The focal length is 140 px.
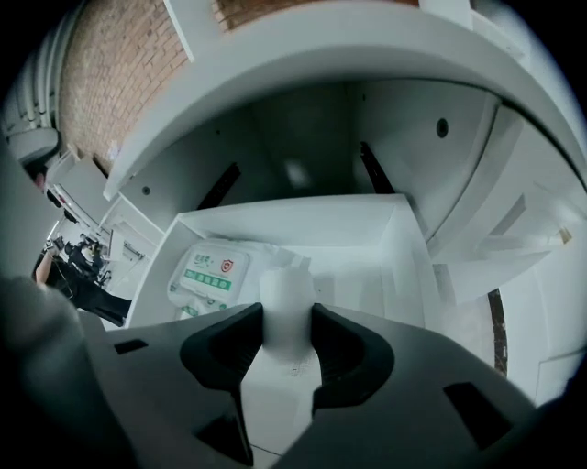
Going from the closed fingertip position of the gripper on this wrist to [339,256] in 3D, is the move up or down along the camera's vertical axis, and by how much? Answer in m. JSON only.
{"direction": "up", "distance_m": 0.027}

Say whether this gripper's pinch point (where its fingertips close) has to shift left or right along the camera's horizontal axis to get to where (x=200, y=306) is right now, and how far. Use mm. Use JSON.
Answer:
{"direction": "left", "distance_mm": 104}

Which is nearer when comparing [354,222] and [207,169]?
[354,222]

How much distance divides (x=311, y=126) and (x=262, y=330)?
2.052ft

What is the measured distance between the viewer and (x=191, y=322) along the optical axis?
0.179 ft

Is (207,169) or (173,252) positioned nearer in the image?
(173,252)

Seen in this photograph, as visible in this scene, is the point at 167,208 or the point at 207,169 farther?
the point at 207,169

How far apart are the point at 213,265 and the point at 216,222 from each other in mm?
63

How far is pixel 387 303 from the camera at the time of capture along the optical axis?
0.411ft

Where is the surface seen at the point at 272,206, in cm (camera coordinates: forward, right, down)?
(15.0, -2.2, -3.2)

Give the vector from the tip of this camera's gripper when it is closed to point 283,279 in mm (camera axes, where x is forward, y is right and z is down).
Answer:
(-12, 1, -22)

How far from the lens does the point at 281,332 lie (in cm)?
8.5

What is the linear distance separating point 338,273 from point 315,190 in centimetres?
61.1

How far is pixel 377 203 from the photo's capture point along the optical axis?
11.5 cm

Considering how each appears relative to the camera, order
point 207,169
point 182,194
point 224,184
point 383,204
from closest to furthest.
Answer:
point 383,204 → point 182,194 → point 207,169 → point 224,184

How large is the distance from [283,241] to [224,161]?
0.323 m

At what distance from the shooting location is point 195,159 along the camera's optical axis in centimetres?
25.7

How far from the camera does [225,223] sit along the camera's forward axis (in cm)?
18.6

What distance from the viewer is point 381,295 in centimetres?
13.8

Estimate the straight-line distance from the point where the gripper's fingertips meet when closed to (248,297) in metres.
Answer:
0.062

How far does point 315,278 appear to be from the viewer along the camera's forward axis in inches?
6.62

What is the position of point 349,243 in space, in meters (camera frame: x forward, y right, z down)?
(0.170, 0.073, 0.010)

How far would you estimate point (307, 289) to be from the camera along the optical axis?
9.6 cm

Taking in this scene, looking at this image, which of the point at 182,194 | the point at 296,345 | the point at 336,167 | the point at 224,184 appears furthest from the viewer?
the point at 336,167

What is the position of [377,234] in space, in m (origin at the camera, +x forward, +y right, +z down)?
(0.147, 0.098, -0.001)

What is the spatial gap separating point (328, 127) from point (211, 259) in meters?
0.582

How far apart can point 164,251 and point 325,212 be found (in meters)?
0.259
